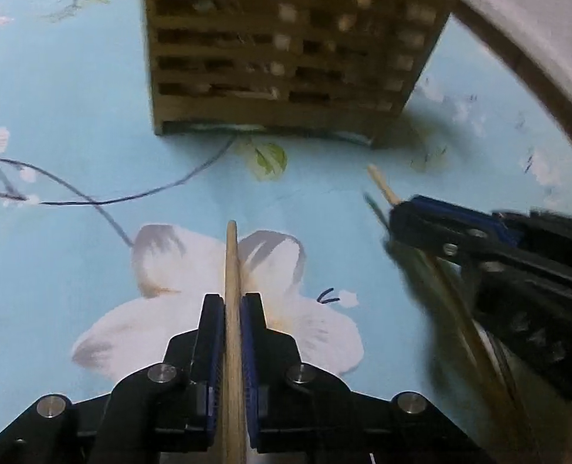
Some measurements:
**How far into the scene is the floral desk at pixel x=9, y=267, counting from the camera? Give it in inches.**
5 inches.

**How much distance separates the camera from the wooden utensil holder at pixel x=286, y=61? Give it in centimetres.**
Roughly 16 centimetres.

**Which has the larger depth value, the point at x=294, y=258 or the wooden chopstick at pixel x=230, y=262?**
I think the point at x=294, y=258.

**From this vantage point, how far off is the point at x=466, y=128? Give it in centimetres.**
Its depth is about 26 centimetres.

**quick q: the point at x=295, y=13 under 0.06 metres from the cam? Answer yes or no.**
No

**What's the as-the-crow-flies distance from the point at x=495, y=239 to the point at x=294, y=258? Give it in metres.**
It comes to 0.09 metres.

